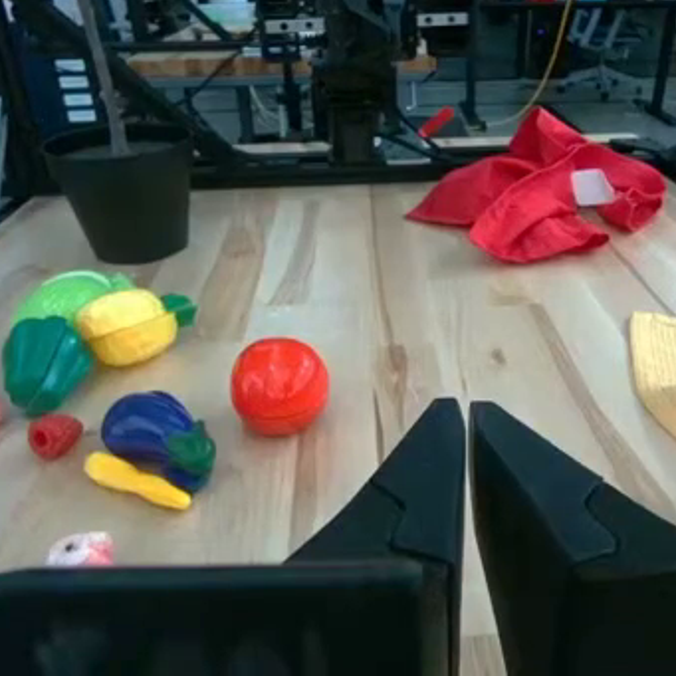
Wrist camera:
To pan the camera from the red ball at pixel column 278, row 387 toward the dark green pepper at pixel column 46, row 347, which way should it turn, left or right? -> left
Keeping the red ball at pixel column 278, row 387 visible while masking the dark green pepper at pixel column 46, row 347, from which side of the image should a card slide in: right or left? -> left
